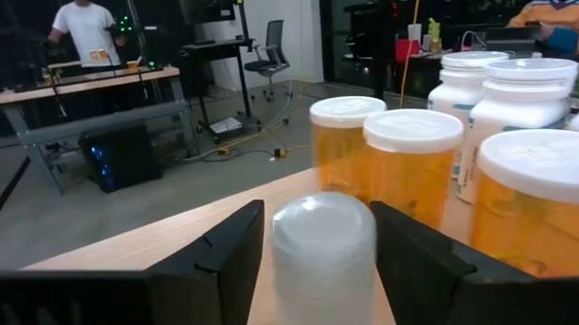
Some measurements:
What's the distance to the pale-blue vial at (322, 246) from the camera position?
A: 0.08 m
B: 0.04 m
A
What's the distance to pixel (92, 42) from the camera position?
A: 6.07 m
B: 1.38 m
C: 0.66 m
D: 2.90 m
D
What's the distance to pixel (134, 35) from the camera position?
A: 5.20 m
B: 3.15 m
B
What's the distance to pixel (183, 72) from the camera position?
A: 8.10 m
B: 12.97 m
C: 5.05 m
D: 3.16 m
D
